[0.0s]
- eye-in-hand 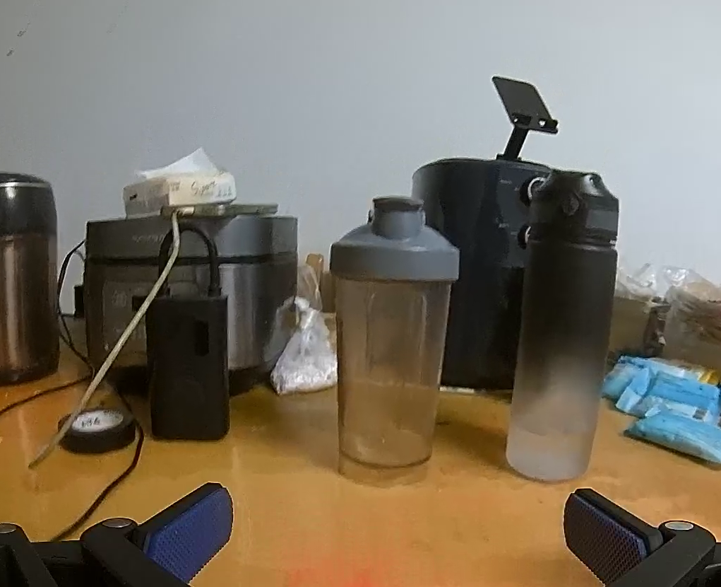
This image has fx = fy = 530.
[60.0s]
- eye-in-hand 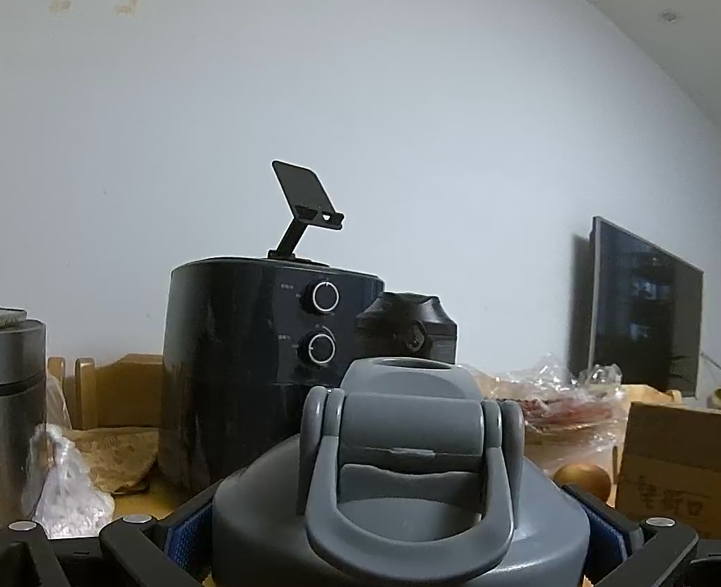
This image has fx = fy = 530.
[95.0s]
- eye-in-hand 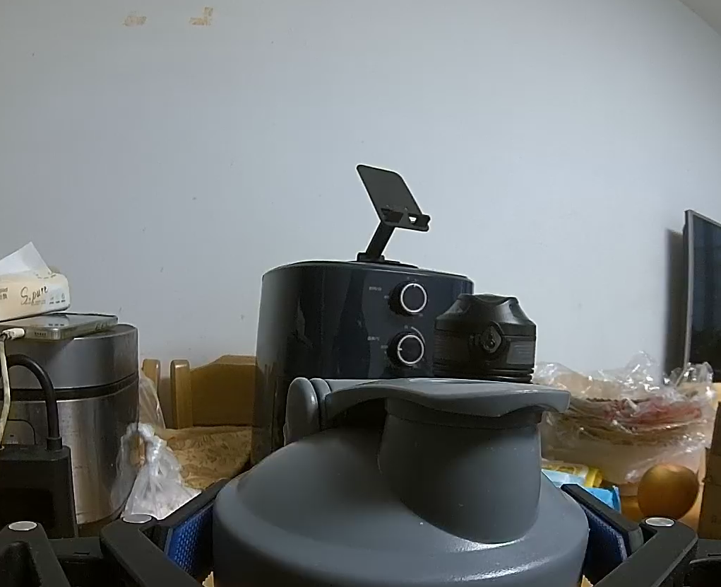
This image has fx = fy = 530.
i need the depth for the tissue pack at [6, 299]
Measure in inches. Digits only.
16.8
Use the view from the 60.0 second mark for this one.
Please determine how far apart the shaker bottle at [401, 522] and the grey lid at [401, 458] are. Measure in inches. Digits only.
0.5
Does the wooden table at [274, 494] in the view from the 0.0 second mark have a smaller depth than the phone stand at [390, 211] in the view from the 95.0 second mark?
Yes.
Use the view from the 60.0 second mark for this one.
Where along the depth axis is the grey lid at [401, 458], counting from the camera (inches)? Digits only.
3.8
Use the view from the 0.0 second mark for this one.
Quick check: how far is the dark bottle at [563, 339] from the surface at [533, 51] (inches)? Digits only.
35.6
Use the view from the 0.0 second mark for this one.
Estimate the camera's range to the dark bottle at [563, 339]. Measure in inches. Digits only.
14.8
